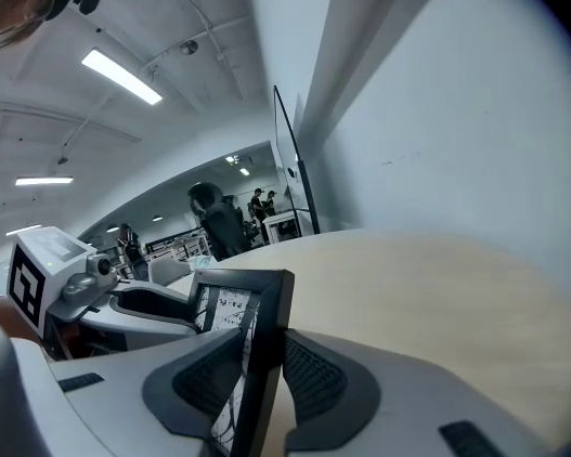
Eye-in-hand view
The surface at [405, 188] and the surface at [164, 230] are 17.1 feet apart.
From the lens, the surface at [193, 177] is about 12.9 feet away.
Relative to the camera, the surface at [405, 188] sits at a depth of 1.9 feet.
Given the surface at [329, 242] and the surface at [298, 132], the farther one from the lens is the surface at [298, 132].
